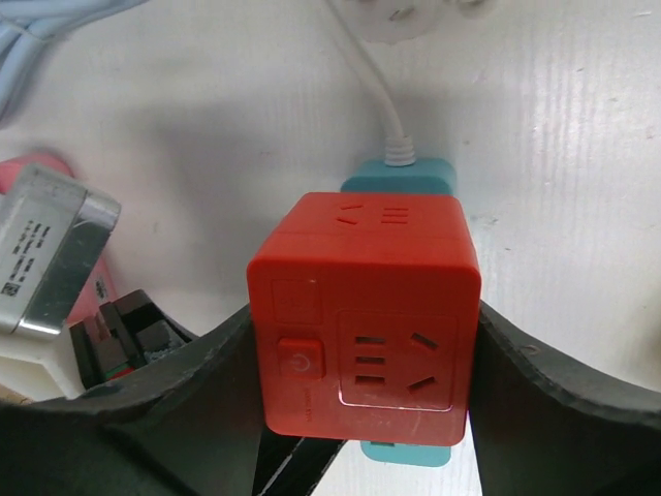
Who's farther from the camera here, the red cube plug seen at column 362, row 238 or the point at column 22, row 104?
A: the point at column 22, row 104 B: the red cube plug seen at column 362, row 238
A: the point at column 22, row 104
Work out how much farther the point at column 5, row 115 lies from the camera than the point at column 326, row 421 does.
A: 13.9 cm B: 5.6 cm C: 3.5 cm D: 8.8 cm
A: 13.9 cm
Which sits closer to the camera, the point at column 590, row 157 or the point at column 222, row 334, in this frame?
A: the point at column 222, row 334 B: the point at column 590, row 157
A: the point at column 222, row 334
What depth does the camera see the point at column 30, row 38 at?
A: 53.8 cm B: 34.5 cm C: 22.1 cm D: 84.0 cm
C: 22.1 cm
distance from camera to the point at column 642, row 280?
A: 11.0 cm B: 19.8 cm
B: 19.8 cm
